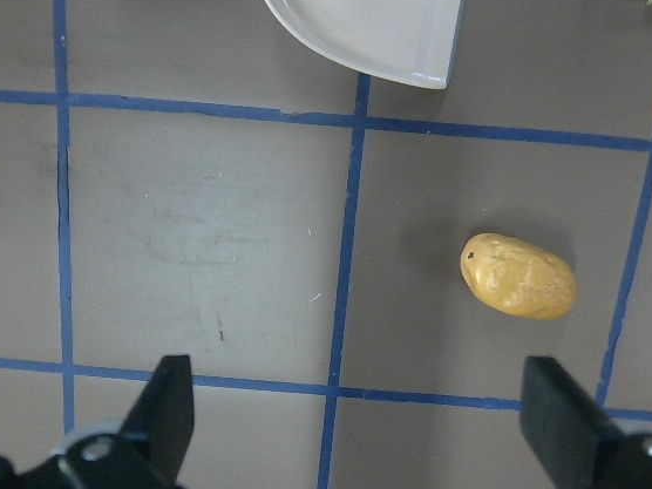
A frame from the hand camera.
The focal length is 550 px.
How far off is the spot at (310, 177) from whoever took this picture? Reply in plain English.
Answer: Roughly 448 mm from the viewpoint.
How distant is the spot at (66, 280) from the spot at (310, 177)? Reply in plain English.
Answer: Estimated: 228 mm.
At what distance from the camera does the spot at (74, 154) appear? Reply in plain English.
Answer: Looks like 443 mm.
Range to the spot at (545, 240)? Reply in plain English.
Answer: That's 461 mm.
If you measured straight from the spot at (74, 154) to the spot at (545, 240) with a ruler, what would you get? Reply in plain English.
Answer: My estimate is 395 mm.
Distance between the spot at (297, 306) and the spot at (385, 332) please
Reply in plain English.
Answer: 80 mm or so.
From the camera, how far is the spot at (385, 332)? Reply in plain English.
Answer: The camera is 479 mm from the spot at (385, 332).
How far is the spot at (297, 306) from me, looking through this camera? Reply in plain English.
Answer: About 474 mm.
